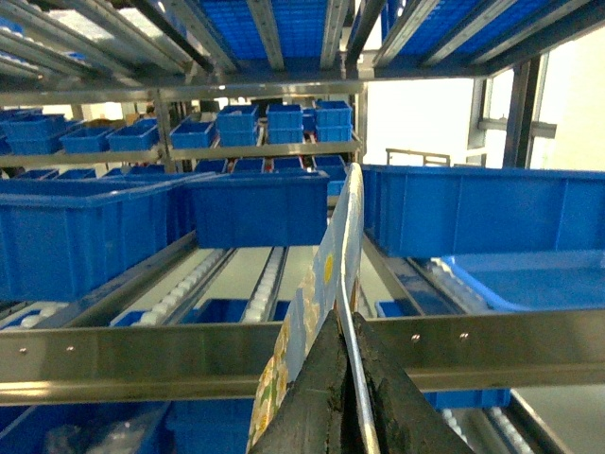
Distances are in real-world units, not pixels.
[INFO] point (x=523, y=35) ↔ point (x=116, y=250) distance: 101 centimeters
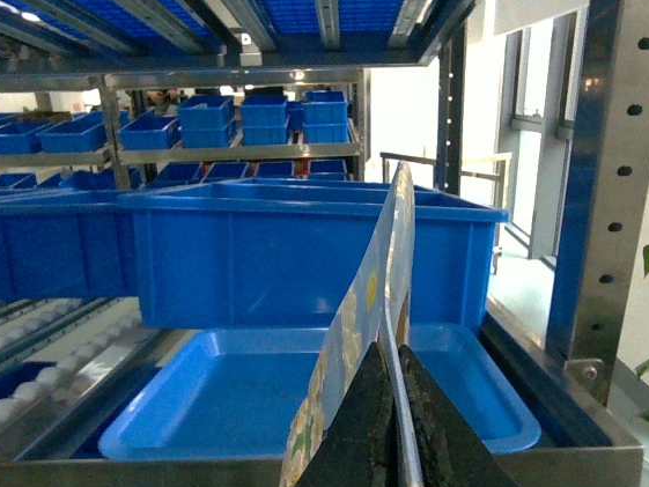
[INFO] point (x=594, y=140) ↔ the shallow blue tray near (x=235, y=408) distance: 41 centimeters
